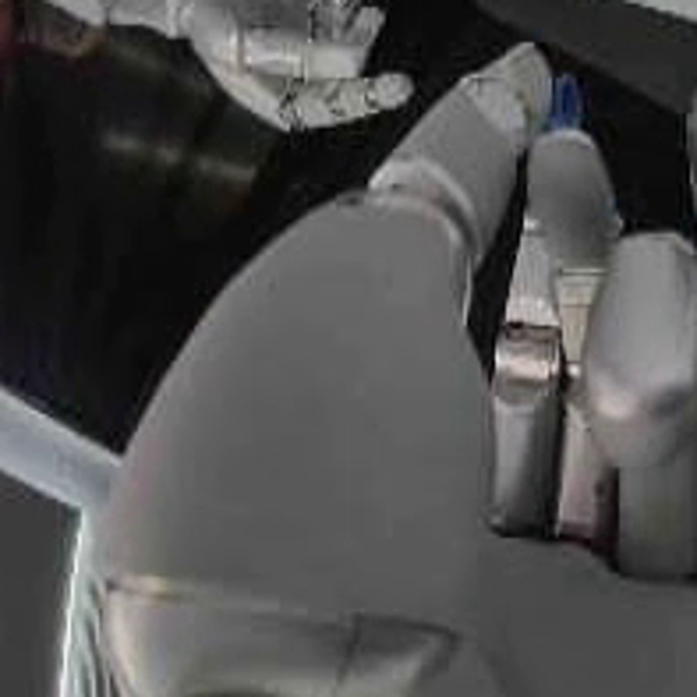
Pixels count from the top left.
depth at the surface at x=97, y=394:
1.7 m.
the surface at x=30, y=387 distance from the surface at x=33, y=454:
0.2 m.
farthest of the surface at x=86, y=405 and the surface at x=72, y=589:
The surface at x=86, y=405.
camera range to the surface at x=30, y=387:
1.6 m.
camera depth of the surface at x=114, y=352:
1.6 m.
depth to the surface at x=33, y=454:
1.6 m.
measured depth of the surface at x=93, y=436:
1.8 m.
